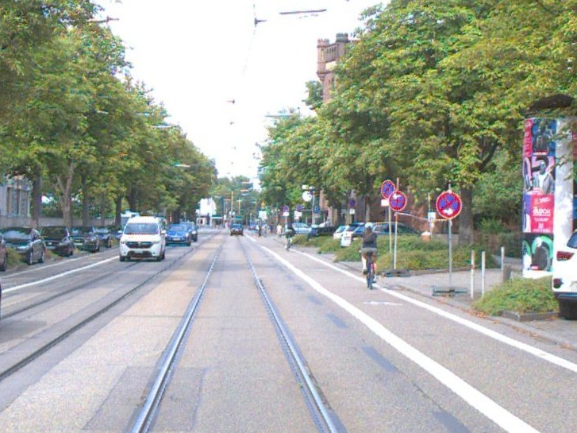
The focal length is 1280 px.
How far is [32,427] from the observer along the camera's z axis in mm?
9424

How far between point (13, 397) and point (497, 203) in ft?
174

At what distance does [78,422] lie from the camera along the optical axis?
9.77 m

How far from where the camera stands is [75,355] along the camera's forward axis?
1482cm

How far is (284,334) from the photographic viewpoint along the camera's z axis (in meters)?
18.5

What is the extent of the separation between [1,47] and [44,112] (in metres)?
11.0

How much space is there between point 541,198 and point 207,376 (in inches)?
708

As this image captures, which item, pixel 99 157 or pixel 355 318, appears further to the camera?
pixel 99 157

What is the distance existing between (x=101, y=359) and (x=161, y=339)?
2.77m

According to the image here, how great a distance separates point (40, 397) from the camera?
11.2 m

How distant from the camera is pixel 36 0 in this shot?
34194 mm

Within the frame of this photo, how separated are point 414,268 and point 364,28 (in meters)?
8.45

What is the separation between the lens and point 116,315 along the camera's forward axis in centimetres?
2150

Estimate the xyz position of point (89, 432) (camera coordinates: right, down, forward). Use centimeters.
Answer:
(-145, 149, 926)

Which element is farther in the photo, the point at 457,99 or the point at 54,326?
the point at 457,99

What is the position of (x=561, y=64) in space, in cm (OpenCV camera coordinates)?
(530, -281, 2512)

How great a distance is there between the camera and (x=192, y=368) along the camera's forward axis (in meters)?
13.7

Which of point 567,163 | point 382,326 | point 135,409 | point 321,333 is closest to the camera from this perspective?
point 135,409

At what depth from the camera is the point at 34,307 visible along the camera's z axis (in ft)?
77.0

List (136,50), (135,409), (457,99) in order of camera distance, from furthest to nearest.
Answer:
(136,50) > (457,99) > (135,409)

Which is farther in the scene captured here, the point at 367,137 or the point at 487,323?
the point at 367,137

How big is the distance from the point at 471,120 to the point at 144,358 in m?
28.9

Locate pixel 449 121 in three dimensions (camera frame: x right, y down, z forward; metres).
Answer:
(5.68, -3.22, 45.51)
